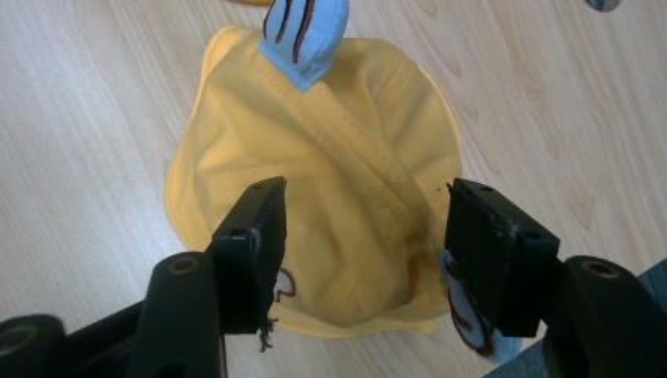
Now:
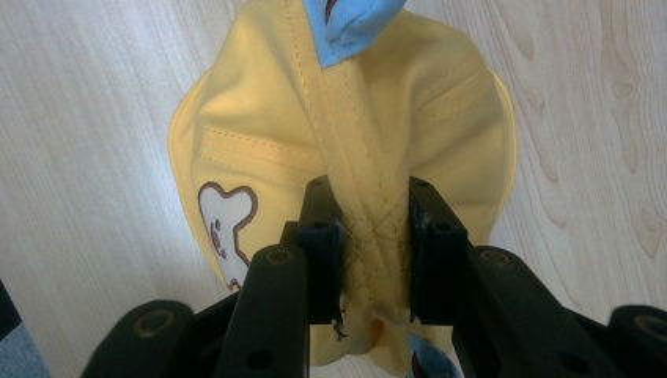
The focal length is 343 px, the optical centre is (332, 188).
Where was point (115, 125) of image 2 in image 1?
[106, 162]
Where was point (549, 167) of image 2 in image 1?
[492, 162]
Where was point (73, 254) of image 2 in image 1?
[66, 292]
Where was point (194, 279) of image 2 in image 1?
hidden
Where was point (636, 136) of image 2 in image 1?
[552, 130]
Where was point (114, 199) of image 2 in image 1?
[107, 232]
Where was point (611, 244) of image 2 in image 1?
[554, 222]
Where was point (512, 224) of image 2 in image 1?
hidden
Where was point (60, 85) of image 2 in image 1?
[52, 131]
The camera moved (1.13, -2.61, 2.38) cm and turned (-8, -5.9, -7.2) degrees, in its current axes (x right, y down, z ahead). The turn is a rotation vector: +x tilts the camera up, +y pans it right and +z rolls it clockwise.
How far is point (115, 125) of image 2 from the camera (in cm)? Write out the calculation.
Same point in image 1: (106, 162)
Lens distortion: small
Corrected for the turn = (106, 162) rotated by (8, 5.9, 7.2) degrees = (156, 91)
Parallax in x = 156 - 115 = 41 px
Pixels from centre = 156 - 332 = -176 px
Depth = (focal length × move right - pixels from centre × move ahead) / parallax = (343 × 1.13 - (-176) × 2.38) / 41 = (387.59 - (-418.88)) / 41 = 806.47 / 41 = 19.7 cm
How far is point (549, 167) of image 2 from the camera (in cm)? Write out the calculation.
Same point in image 1: (492, 162)
Lens distortion: small
Corrected for the turn = (492, 162) rotated by (8, 5.9, 7.2) degrees = (546, 135)
Parallax in y = 135 - 167 = -32 px
Pixels from centre = 135 - 188 = -53 px
Depth = (focal length × move down - pixels from centre × move ahead) / parallax = (343 × (-2.61) - (-53) × 2.38) / (-32) = (-895.23 - (-126.14)) / (-32) = -769.09 / (-32) = 24.0 cm
